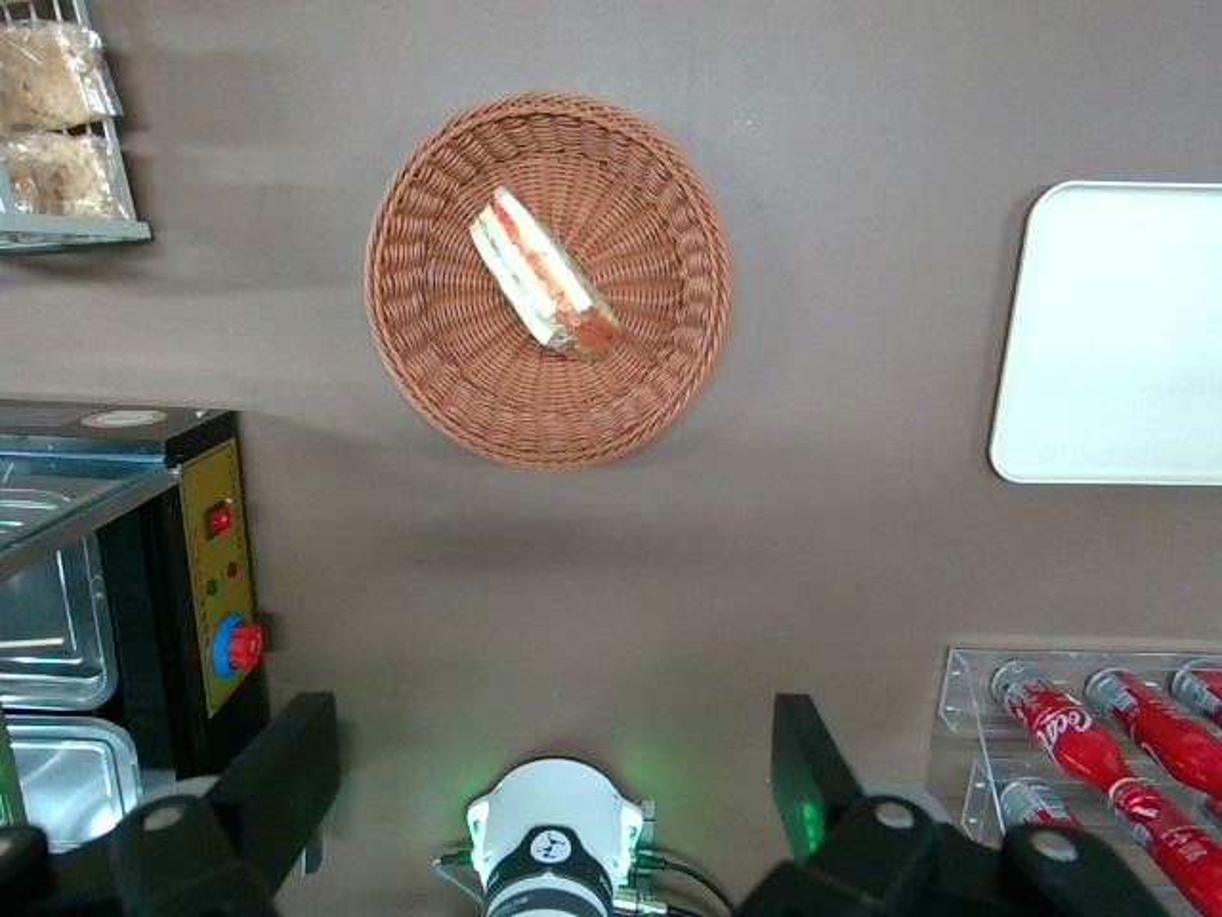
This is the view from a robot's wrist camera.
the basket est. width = 291mm
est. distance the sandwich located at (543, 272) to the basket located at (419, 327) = 145mm
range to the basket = 627mm
